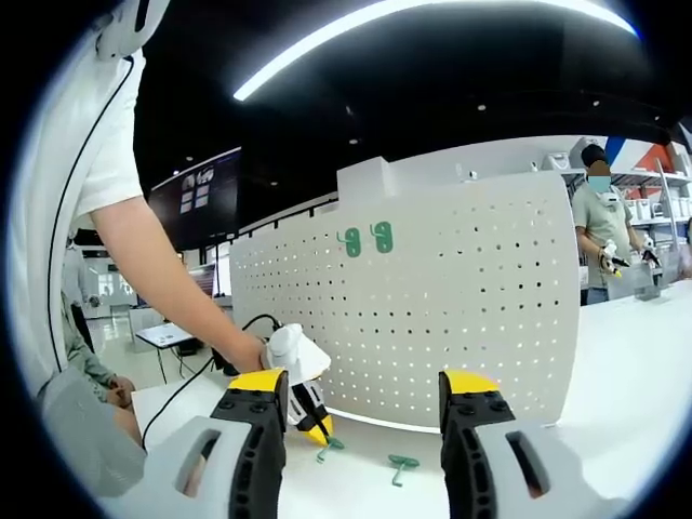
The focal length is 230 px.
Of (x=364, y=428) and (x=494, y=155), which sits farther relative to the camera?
(x=494, y=155)

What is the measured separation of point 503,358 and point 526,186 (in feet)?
0.744

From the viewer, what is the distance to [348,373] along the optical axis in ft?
1.178

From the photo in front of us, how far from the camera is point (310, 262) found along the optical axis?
1.291ft

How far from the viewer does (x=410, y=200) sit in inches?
11.98

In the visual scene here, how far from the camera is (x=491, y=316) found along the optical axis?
9.92 inches

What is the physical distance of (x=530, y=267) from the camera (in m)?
0.226

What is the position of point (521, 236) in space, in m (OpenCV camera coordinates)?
(0.203, -0.036, 0.231)

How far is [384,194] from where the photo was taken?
2.804 metres

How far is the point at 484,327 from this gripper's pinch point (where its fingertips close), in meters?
0.200

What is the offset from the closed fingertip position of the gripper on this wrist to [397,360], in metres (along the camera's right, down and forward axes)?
(0.046, 0.086, 0.188)

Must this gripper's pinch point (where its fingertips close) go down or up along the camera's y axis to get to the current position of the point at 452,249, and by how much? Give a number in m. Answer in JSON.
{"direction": "up", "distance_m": 0.076}

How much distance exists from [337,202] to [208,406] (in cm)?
335.6

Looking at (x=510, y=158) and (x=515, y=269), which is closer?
(x=515, y=269)

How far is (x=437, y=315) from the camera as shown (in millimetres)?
288

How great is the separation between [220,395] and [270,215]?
169.62 inches

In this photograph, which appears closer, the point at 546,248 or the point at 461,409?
the point at 461,409

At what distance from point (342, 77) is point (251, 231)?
4.048m

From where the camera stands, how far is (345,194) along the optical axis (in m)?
3.103

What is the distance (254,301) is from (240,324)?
0.106 meters

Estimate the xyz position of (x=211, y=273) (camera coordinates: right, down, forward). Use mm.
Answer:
(-562, 30, 743)

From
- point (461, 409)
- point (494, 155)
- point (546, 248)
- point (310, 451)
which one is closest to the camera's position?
point (461, 409)

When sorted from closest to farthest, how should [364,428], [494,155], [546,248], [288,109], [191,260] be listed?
[546,248], [364,428], [288,109], [494,155], [191,260]

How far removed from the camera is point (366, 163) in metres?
2.943

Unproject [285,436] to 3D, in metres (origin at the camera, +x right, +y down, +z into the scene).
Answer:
(-0.123, 0.291, 0.294)

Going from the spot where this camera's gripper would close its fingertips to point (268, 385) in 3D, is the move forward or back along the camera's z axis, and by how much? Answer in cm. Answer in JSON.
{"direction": "back", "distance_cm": 4.0}

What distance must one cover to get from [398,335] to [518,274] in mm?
186
